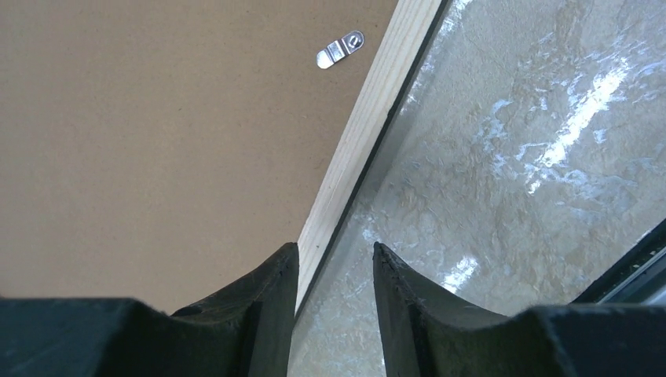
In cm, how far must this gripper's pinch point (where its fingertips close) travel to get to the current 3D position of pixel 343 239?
4.0

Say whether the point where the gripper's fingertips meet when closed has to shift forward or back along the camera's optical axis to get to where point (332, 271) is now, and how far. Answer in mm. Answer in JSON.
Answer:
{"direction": "forward", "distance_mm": 48}

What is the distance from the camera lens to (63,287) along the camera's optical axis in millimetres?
261

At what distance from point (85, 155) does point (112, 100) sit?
47mm

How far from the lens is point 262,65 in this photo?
16.3 cm

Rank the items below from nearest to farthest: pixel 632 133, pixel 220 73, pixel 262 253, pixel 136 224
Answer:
pixel 632 133 → pixel 220 73 → pixel 262 253 → pixel 136 224

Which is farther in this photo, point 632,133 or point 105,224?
point 105,224

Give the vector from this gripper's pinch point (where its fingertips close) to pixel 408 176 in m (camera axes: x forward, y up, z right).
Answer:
(0.019, 0.035, 0.036)

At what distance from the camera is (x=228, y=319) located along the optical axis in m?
0.063

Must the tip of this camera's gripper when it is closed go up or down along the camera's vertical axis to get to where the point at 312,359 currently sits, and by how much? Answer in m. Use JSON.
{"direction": "down", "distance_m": 0.081}

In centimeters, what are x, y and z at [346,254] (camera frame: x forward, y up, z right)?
(19.0, -3.4, 0.4)

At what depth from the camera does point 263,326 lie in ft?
0.251

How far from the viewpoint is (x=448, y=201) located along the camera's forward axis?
0.165m

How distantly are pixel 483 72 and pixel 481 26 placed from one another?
19mm

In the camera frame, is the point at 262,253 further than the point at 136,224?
No

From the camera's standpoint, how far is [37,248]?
25.7 cm

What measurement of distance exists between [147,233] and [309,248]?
0.367 feet

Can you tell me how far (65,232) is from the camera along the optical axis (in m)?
0.241

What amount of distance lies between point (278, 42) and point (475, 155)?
0.105 metres

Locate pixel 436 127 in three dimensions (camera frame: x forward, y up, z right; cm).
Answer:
(15.7, 3.0, 4.5)

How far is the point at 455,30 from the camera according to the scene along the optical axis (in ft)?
0.472

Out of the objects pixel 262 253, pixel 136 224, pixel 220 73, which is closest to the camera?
pixel 220 73

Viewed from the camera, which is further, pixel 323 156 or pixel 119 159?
pixel 119 159

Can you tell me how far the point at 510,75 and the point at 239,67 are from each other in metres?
0.124

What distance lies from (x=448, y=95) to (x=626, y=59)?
67mm

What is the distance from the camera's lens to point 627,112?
13.5 cm

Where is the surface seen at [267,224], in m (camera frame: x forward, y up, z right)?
(0.188, -0.017, -0.040)
